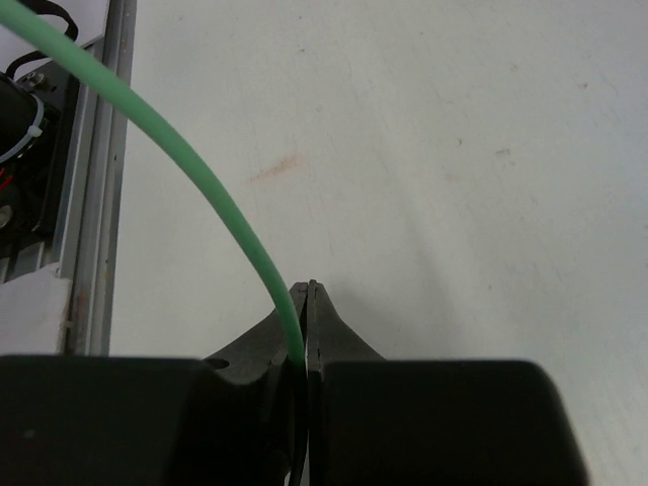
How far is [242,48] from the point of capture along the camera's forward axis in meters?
0.27

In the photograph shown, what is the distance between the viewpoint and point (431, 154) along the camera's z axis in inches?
7.03

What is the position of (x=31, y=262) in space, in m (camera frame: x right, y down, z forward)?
(-0.187, 0.009, 0.250)

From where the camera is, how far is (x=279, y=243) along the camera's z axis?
0.19 metres

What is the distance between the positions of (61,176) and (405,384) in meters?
0.32

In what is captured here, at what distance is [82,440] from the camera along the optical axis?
3.0 centimetres

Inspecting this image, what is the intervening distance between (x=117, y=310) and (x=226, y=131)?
0.386ft

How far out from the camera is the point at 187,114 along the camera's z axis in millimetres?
258

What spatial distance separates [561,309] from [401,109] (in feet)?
0.39

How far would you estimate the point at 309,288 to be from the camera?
140mm

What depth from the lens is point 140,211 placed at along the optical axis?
9.15 inches

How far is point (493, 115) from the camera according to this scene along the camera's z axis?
176 mm

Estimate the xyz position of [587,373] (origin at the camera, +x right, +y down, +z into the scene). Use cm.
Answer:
(8.3, 3.9, 12.3)

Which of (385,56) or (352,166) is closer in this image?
(352,166)

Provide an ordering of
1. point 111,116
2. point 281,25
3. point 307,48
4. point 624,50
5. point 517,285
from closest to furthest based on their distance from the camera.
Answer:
point 517,285, point 624,50, point 307,48, point 281,25, point 111,116

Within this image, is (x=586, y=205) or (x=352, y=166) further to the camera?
(x=352, y=166)

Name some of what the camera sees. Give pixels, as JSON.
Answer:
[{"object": "pale-green cable", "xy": [172, 153]}]

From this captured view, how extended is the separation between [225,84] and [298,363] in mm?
228
